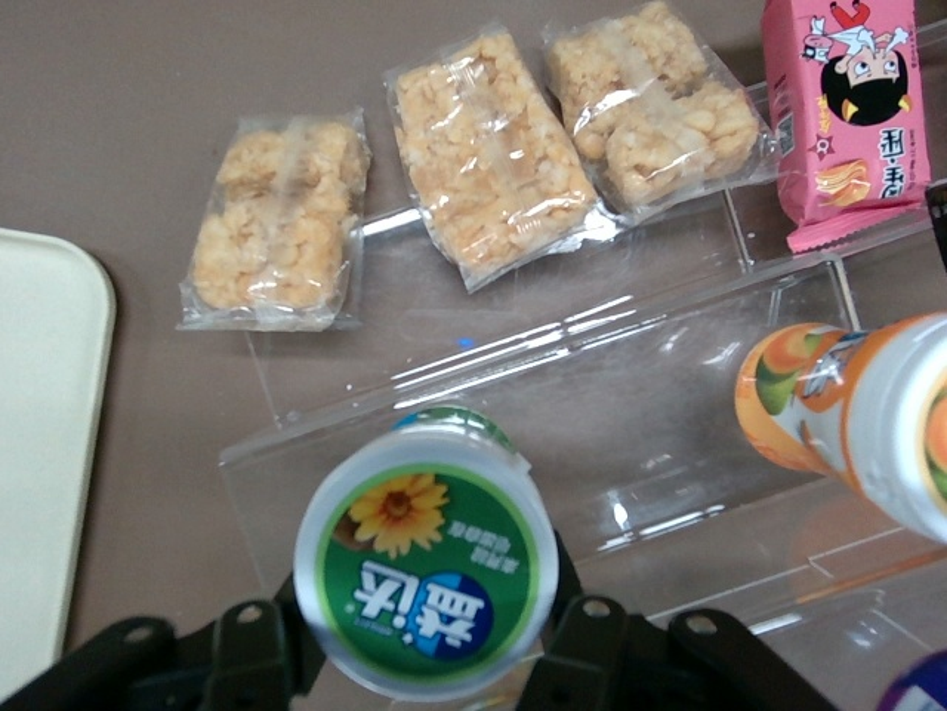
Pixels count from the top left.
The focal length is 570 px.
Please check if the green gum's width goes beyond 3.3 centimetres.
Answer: Yes
